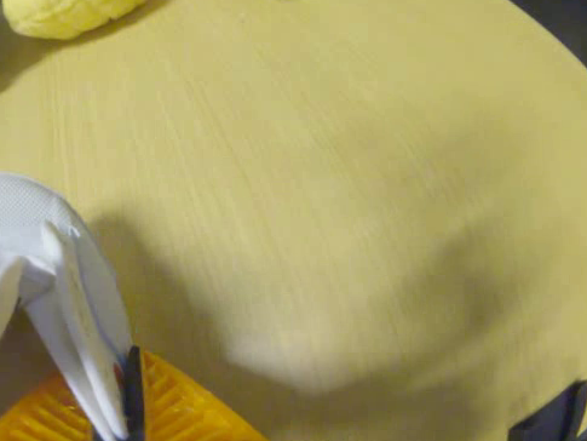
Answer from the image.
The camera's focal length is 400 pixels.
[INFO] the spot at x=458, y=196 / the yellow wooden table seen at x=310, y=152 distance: 96mm.
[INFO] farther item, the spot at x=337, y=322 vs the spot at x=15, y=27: The spot at x=15, y=27.
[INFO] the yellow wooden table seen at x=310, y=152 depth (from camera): 241mm.
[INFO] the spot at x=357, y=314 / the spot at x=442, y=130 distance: 142mm.
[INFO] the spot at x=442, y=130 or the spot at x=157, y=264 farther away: The spot at x=442, y=130.
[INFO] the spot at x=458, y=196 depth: 221mm.
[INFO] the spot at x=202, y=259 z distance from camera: 211mm.
